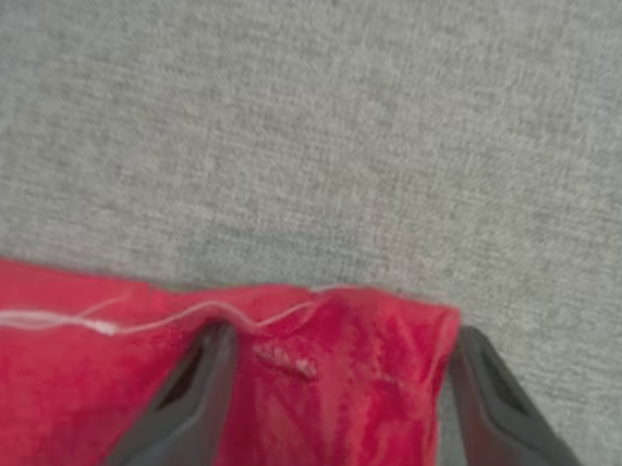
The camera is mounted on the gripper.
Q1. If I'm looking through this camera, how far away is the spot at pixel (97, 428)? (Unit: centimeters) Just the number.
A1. 9.2

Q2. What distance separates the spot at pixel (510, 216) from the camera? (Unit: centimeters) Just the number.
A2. 10.2

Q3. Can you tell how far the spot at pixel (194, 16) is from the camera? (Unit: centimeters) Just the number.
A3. 10.5

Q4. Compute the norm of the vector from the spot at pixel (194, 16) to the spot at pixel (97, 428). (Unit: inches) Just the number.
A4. 3.1

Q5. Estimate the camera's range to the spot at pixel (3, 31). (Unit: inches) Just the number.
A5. 4.1

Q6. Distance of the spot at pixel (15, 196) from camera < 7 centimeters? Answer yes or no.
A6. no

